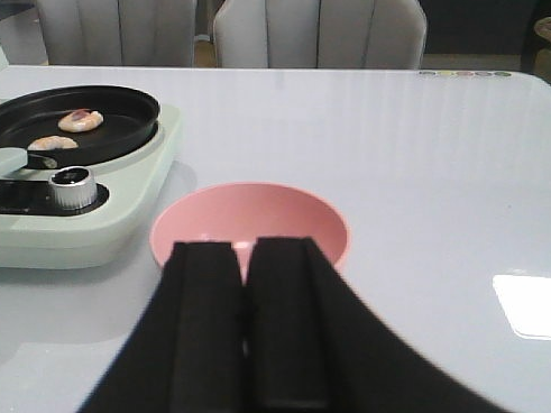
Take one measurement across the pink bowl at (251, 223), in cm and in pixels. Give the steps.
Real span ≈ 13.5 cm
Edge pixels: (150, 231), (348, 231)
Span in the image = 348 - 150 = 198 px
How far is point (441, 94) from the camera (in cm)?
77.6
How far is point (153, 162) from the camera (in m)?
0.463
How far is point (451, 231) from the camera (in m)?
0.464
